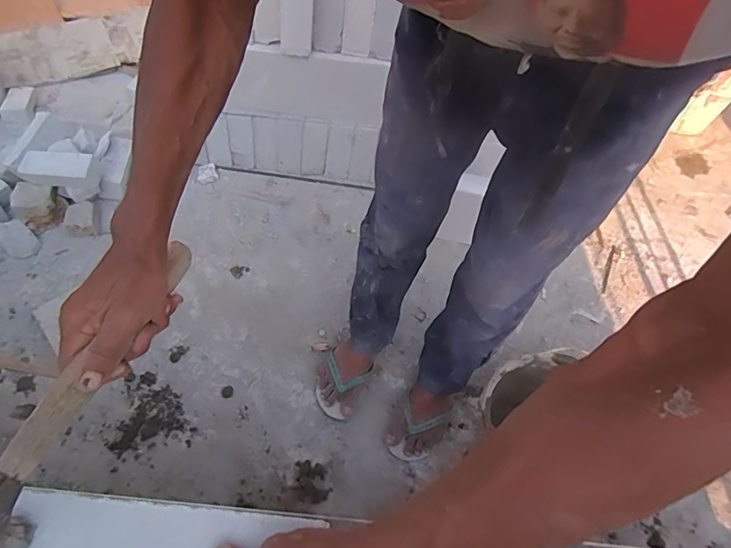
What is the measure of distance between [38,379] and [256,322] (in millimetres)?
518

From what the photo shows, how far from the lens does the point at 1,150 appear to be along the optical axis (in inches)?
51.69

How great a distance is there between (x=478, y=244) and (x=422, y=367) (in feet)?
1.498

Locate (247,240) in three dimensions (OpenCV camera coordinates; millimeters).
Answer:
(-345, -97, 1310)

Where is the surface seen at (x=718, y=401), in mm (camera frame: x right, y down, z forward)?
(145, 53, 204)

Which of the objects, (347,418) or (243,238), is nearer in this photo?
(347,418)

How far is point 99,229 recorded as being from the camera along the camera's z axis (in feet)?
4.026

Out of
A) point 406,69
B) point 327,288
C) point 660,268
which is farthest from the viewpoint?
point 660,268

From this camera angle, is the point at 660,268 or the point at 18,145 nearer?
the point at 18,145

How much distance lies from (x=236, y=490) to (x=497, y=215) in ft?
2.493

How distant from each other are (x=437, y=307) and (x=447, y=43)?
86.2 cm

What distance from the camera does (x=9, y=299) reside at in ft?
3.620

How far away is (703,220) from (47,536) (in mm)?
1874

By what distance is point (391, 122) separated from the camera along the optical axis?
65.2cm

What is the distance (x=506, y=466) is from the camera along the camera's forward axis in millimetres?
251

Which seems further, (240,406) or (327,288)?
(327,288)

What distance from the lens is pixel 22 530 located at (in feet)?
1.073

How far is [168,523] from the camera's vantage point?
1.196ft

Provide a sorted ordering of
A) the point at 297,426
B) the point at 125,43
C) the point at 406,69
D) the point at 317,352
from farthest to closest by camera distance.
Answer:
the point at 125,43 → the point at 317,352 → the point at 297,426 → the point at 406,69

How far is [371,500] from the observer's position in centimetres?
98.1

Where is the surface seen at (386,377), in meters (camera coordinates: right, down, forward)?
(0.048, 0.253, 1.133)

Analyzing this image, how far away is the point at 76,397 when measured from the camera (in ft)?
1.122

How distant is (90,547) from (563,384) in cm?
37.0
